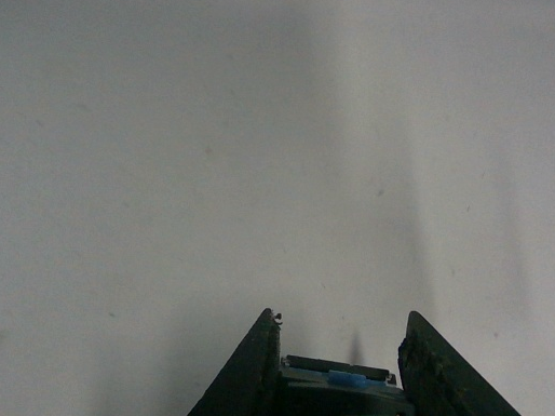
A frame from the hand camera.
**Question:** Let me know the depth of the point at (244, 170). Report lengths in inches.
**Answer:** 5.7

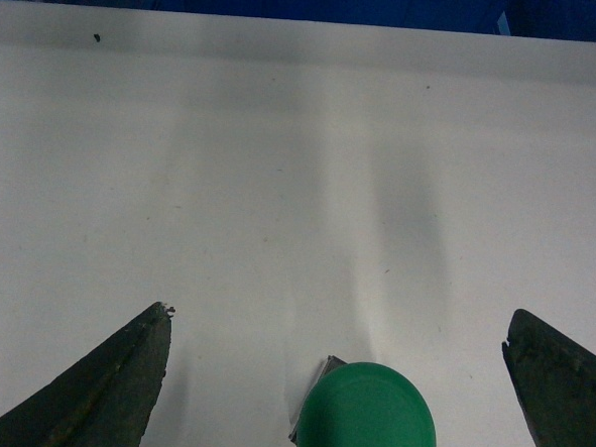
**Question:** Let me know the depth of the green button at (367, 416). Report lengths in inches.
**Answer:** 4.0

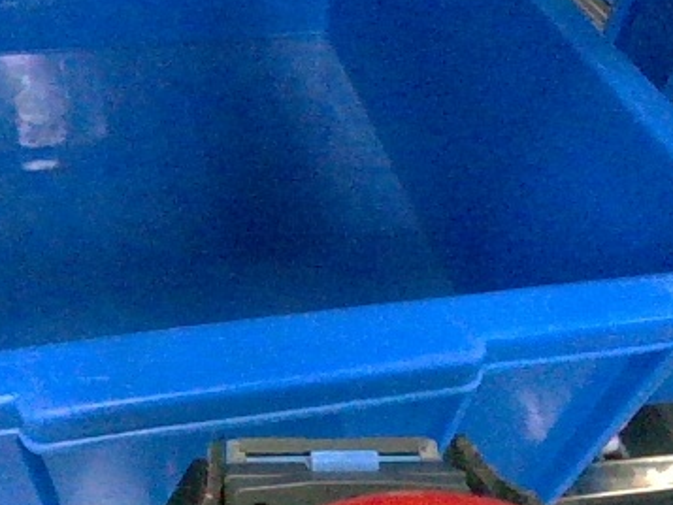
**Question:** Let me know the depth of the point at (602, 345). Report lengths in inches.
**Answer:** 8.8

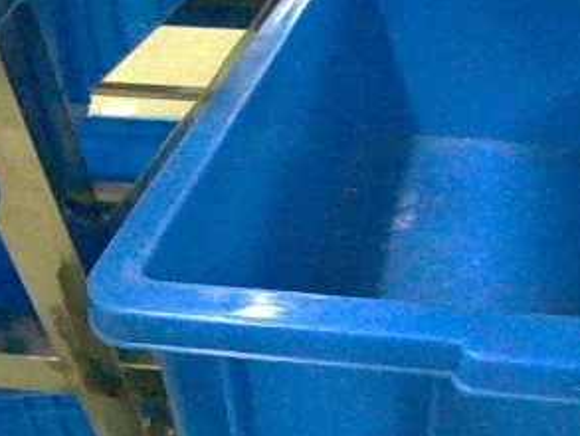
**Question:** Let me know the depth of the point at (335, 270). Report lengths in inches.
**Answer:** 21.8

